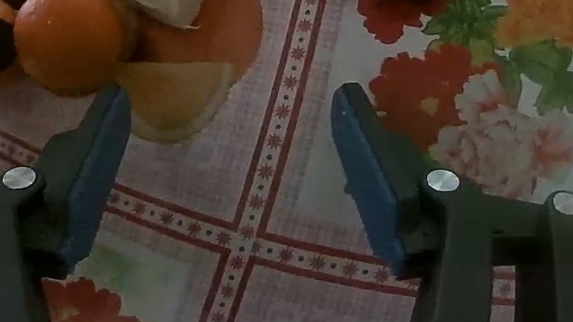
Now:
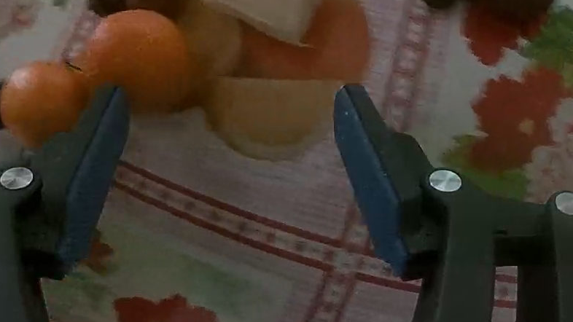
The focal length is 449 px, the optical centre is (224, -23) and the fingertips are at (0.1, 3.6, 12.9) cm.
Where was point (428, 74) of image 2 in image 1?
[320, 54]
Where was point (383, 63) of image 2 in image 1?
[276, 43]
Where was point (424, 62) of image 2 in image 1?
[316, 41]
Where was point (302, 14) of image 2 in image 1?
out of view
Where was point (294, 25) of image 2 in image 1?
[178, 8]
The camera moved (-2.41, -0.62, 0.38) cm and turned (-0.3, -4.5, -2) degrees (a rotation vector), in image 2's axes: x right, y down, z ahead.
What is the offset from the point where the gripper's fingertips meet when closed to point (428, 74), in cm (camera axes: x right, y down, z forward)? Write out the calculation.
Match in image 1: (320, 54)
Lens distortion: too large to triangulate
Estimated depth: about 12.7 cm
Right of the camera: about 6.3 cm
Down from the camera: about 3.0 cm
From the fingertips = (right, down, depth) - fingertips = (6.3, 3.0, 12.7) - (0.1, 3.6, 12.9) = (6.2, -0.6, -0.2) cm
Between the fingers? no
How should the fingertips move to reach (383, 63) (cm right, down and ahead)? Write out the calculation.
Match in image 1: (276, 43)
Lens distortion: too large to triangulate
Estimated depth: about 13.3 cm
Right of the camera: about 5.0 cm
Down from the camera: about 2.7 cm
From the fingertips = (right, down, depth) - fingertips = (5.0, 2.7, 13.3) - (0.1, 3.6, 12.9) = (4.9, -0.9, 0.4) cm
Between the fingers? maybe
